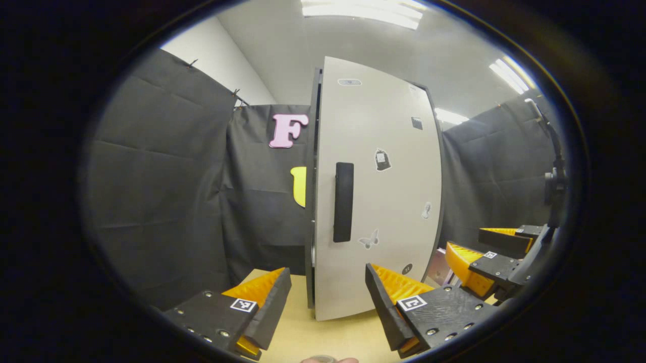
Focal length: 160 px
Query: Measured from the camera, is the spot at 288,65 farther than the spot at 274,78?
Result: No
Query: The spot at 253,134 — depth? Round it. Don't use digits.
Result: Forty-five inches
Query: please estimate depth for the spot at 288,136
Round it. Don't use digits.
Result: Forty-seven inches
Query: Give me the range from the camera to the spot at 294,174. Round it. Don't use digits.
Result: Forty-four inches
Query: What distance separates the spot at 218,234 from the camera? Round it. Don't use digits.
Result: Thirty-five inches
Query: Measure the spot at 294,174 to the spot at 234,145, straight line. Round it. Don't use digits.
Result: Twenty-one inches
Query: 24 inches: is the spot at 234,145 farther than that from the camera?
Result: Yes
